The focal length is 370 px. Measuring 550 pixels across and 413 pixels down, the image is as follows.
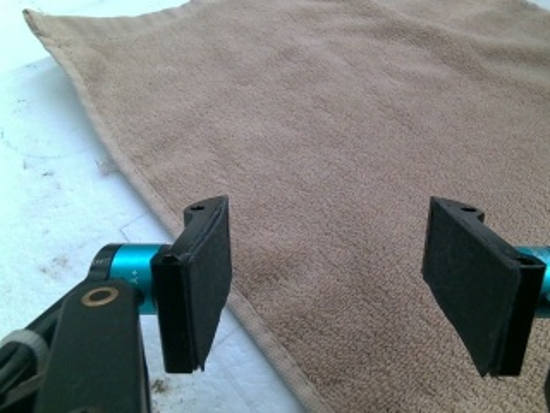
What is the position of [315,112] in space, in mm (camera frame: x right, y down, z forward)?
(24, -56, 223)

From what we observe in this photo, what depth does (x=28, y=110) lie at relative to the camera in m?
0.218

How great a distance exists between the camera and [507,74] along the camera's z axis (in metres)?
0.254

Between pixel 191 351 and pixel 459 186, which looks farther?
pixel 459 186

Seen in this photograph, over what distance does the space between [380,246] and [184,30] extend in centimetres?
21.6

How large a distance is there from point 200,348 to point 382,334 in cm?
9.1

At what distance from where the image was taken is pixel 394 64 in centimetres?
25.6

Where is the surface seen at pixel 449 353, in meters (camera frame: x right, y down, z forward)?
(0.067, 0.057, 0.140)

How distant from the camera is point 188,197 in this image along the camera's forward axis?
0.183m

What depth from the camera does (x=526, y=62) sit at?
10.40 inches

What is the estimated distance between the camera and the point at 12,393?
0.195 feet

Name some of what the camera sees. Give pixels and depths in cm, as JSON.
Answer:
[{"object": "stitched hem", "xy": [143, 184], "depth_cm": 18.7}]

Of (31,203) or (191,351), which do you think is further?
(31,203)

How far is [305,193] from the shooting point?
0.186 metres

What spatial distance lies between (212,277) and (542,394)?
13.1 cm

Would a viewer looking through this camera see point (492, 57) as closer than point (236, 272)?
No

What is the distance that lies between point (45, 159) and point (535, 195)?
256 millimetres

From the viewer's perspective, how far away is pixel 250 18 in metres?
0.289
